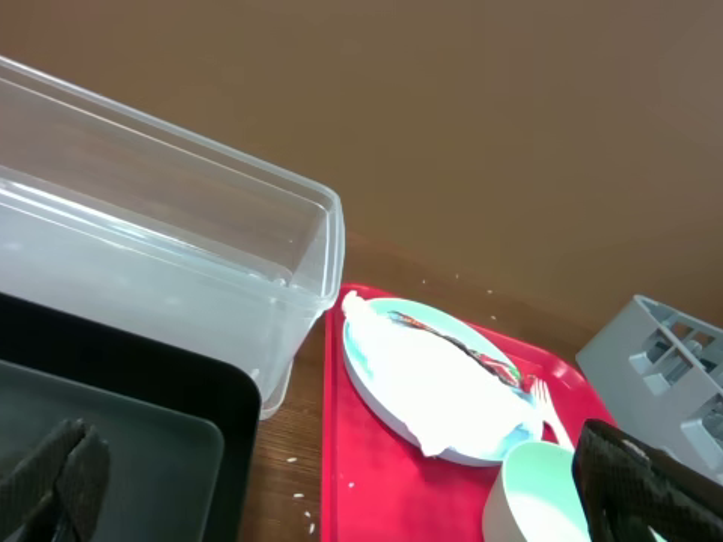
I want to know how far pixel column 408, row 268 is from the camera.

61.5 cm

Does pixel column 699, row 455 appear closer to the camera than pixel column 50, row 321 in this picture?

No

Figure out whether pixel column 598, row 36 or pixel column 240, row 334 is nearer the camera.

Pixel column 240, row 334

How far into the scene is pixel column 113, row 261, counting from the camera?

25.1 cm

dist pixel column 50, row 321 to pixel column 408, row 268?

42.5 cm

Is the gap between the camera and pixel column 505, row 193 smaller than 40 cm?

No

